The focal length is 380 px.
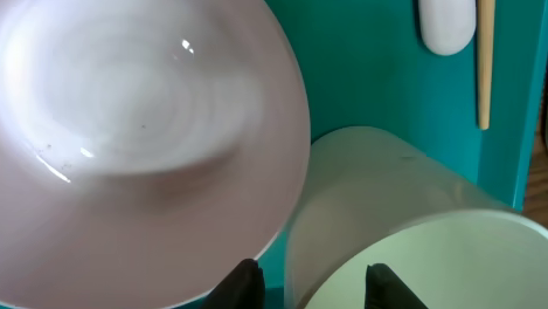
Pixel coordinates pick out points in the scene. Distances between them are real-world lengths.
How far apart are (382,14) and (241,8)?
0.178 feet

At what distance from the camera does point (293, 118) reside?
11.5 centimetres

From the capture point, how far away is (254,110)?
14.6 centimetres

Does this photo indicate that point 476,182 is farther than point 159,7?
Yes

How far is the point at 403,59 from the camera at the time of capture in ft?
0.484

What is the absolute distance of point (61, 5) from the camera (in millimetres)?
132

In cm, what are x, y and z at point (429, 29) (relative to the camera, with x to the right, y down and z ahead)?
(5.9, -4.8, 13.8)

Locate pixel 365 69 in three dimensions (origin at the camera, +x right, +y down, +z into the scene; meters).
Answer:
(0.037, -0.034, 0.149)

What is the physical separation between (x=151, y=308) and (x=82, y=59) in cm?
8.8

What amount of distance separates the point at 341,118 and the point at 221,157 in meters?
0.051

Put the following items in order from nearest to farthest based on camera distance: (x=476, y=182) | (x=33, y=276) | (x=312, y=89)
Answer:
(x=33, y=276) → (x=312, y=89) → (x=476, y=182)

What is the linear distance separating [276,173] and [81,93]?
0.077 meters

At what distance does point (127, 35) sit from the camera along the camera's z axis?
0.138 meters

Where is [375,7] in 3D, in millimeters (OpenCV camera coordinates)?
(39, -56, 139)

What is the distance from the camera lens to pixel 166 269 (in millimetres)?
136

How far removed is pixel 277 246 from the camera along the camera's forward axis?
17.9 centimetres

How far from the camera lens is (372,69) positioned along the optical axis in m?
0.149

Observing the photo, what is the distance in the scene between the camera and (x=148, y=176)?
15.8 cm

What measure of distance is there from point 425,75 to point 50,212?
0.498 feet

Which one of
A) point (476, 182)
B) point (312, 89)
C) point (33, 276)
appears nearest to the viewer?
point (33, 276)

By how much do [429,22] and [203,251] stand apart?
0.118 metres

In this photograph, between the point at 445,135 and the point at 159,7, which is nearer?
the point at 159,7

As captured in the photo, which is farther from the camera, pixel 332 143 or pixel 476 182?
pixel 476 182
